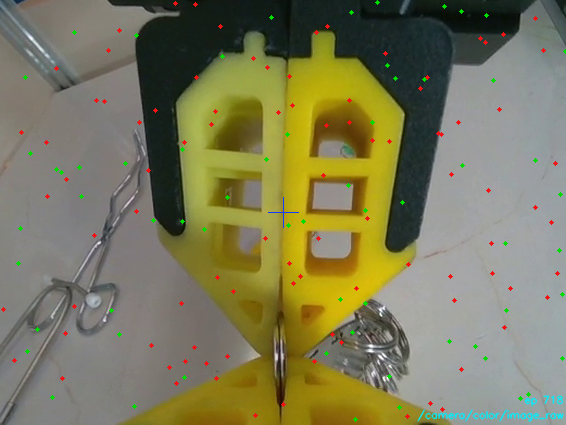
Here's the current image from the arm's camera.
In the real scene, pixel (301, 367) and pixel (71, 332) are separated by 13.3 inches, point to point.
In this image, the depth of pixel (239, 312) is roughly 3.5 inches.
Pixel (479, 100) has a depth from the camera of 13.1 inches.
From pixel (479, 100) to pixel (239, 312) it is 12.3 inches.
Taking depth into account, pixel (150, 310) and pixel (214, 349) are 3.0 inches apart.
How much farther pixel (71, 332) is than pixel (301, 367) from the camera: 10.7 inches.
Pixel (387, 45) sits 2.6 inches from the camera.
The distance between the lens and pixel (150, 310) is 13.2 inches.
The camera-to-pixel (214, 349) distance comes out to 11.4 inches.
